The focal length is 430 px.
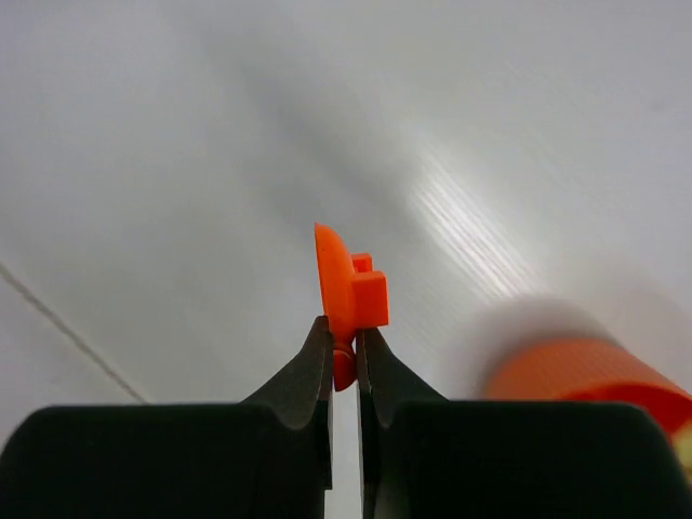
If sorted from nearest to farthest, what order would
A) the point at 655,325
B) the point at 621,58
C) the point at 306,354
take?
the point at 306,354
the point at 621,58
the point at 655,325

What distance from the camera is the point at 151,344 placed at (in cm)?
37.6

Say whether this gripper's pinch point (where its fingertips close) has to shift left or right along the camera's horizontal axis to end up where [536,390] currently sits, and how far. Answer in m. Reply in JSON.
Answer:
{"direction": "right", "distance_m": 0.125}

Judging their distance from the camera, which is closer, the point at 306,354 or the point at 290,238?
the point at 306,354

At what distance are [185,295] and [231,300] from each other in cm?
4.1

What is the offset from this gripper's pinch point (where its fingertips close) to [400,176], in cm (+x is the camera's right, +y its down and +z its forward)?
(3.9, -9.0, 18.1)

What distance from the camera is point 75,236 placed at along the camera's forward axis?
1.182 ft

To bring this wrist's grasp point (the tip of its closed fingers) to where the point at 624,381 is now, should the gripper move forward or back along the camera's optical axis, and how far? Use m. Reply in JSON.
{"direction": "forward", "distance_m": 0.105}

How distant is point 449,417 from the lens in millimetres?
38

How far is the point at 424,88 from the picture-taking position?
12.39 inches

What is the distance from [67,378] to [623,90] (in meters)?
0.518

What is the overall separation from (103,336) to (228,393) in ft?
0.404

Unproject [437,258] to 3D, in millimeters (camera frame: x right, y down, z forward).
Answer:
(67, -5, 340)

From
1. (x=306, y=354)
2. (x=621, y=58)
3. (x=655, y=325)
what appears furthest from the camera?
(x=655, y=325)

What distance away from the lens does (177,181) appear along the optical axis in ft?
1.128

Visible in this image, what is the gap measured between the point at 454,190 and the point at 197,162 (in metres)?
0.205

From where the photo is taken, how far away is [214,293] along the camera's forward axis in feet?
1.185

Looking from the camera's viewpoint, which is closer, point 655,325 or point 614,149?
point 614,149

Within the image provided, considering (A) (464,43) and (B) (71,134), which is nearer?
(A) (464,43)

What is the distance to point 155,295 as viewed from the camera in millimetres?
366

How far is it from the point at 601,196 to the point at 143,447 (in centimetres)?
36.0

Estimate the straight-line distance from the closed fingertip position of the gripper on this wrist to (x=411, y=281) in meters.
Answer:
0.203

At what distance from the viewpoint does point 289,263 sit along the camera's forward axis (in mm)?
351

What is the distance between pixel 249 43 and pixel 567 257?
29.4 cm

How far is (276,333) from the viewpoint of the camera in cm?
36.5

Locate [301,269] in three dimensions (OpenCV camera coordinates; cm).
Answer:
(-4.3, 0.4, 35.1)

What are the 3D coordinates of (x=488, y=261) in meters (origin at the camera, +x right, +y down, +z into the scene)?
(0.107, -0.003, 0.337)
